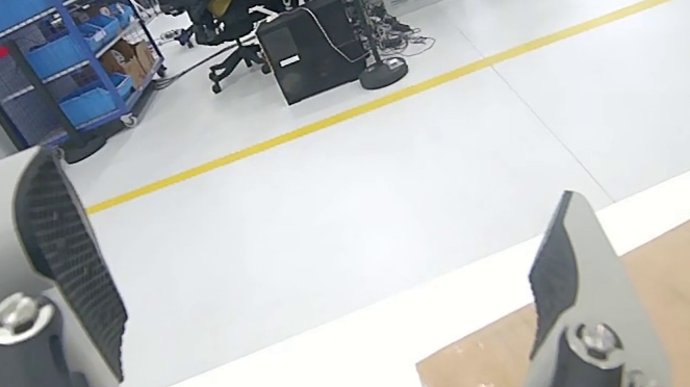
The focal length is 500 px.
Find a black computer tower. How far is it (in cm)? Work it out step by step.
Position in the image: (314, 51)
Edge pixels: (271, 68), (355, 30)
Span in the image = √((355 − 271)² + (68 − 30)²) = 92 px
True span ≈ 48.7 cm
Depth = focal length × true span / span in the image = 500 × 48.7 / 92 = 264.7 cm
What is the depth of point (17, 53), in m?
3.175
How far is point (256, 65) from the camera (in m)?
3.685
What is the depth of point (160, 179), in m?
2.635
